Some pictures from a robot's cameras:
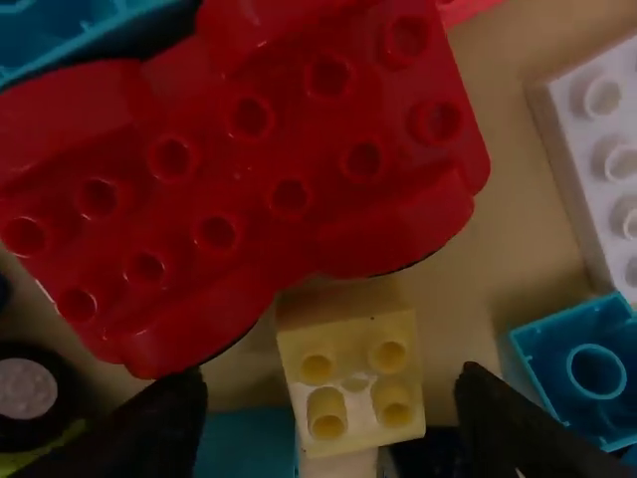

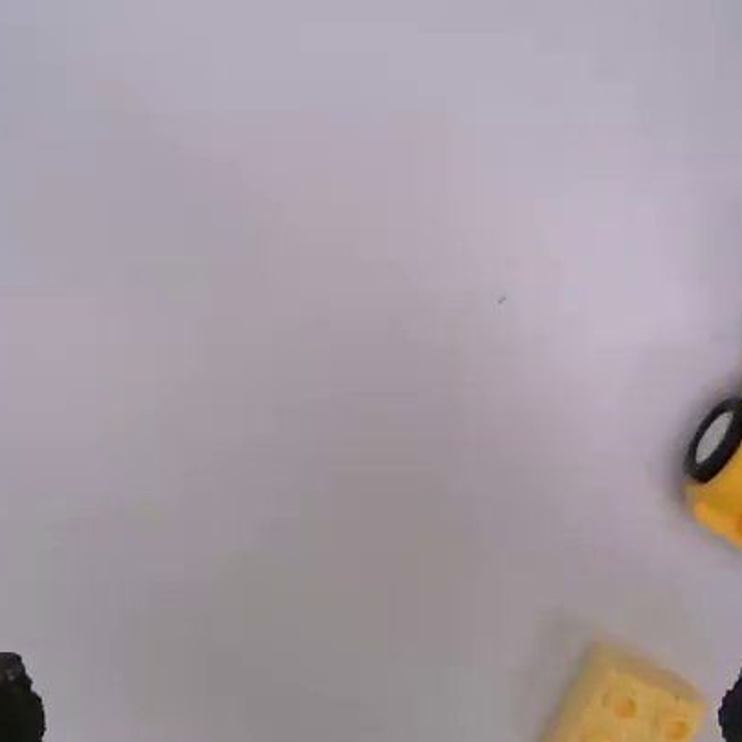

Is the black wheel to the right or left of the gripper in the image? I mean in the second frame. right
